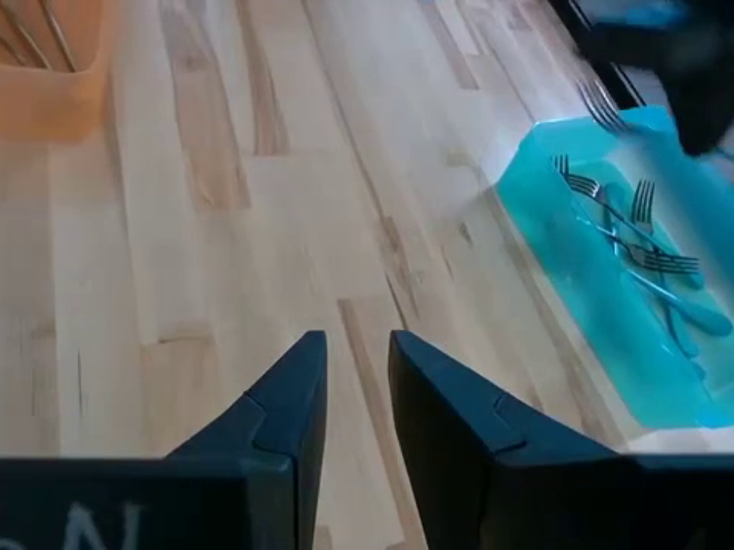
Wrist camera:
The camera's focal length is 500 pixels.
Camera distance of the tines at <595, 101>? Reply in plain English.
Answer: It's roughly 58.4 cm from the lens.
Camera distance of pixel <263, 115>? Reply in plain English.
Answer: It's roughly 40.5 cm from the lens.
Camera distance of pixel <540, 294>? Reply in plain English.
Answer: It's roughly 41.9 cm from the lens.
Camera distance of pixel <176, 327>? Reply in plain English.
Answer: It's roughly 30.0 cm from the lens.
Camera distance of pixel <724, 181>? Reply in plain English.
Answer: It's roughly 48.4 cm from the lens.
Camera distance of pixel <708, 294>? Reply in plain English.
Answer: It's roughly 48.9 cm from the lens.
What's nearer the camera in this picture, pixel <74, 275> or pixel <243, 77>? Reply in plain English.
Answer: Pixel <74, 275> sits closer.
